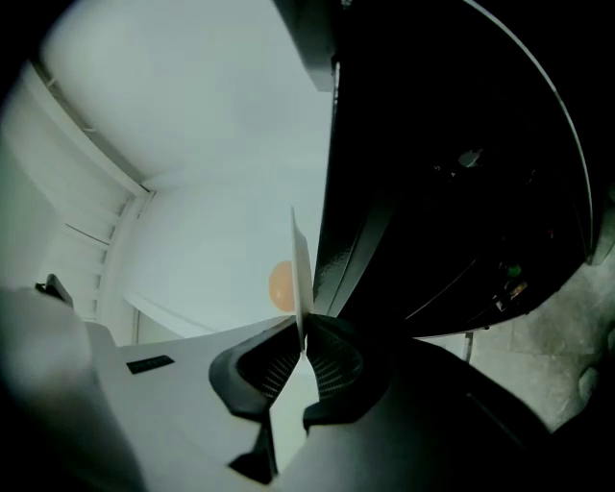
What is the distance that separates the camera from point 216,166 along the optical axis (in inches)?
29.10

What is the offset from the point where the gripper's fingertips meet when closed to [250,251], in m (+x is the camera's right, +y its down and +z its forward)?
(-0.282, -0.017, 0.590)

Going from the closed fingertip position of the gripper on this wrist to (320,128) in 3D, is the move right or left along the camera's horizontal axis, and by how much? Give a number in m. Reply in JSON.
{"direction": "right", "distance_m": 0.058}

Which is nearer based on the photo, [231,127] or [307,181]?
[231,127]

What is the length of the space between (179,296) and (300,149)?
1020mm

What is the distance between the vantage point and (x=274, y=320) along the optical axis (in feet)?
1.93

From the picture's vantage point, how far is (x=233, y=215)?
0.76m

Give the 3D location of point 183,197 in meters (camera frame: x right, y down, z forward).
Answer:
(-0.935, -0.349, 0.861)

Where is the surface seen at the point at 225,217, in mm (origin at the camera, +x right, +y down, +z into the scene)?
(-477, -153, 766)

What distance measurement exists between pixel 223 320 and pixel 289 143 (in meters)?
0.90

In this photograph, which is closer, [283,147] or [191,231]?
[283,147]

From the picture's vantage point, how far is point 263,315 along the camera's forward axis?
603 mm

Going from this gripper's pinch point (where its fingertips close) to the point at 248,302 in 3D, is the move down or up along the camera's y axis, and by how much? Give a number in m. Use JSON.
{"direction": "down", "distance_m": 0.219}

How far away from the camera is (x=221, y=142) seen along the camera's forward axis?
58.9 cm

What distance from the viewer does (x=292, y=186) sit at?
30.61 inches

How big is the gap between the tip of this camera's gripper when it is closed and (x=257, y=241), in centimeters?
65.6

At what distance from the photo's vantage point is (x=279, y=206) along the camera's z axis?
75.7 centimetres

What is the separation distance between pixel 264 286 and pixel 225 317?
10.12 inches

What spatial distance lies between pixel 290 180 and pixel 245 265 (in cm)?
52.3

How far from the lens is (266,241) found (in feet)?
2.32

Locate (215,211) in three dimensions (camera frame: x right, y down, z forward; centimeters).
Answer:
(-56.0, -19.5, 78.5)

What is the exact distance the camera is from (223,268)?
0.68m

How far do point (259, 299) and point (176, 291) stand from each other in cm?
54.1

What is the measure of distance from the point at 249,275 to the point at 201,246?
362mm
